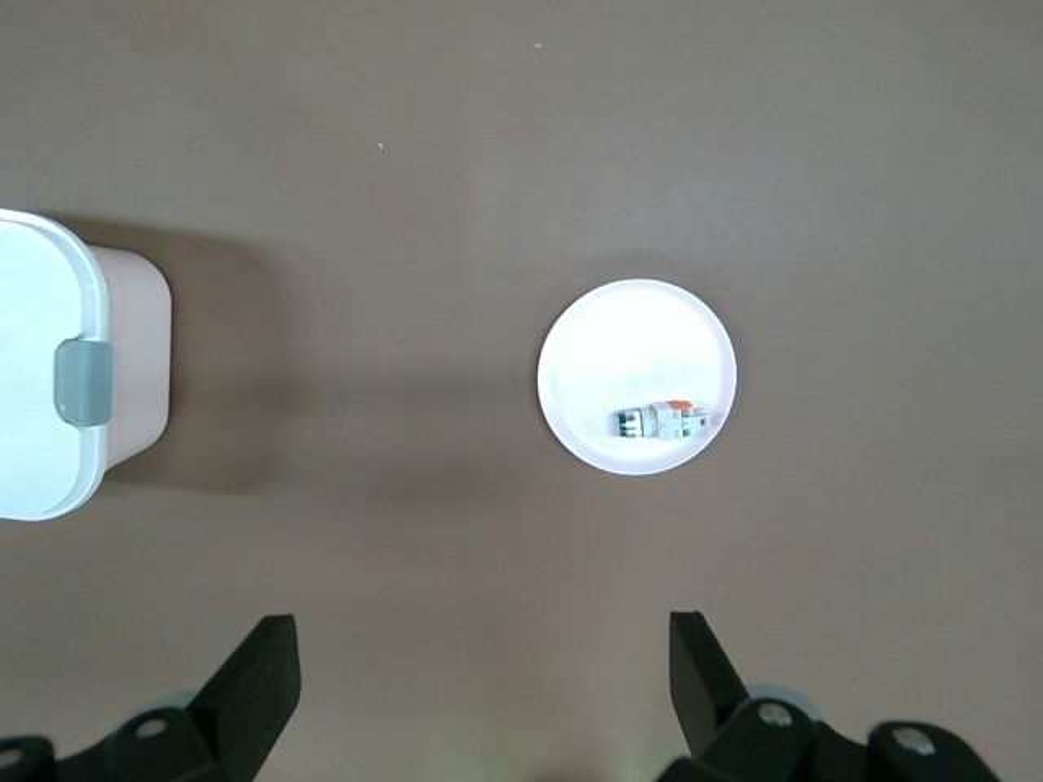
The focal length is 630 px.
**Quick one: is the plate under 0.3 metres wide? (yes/no)**
yes

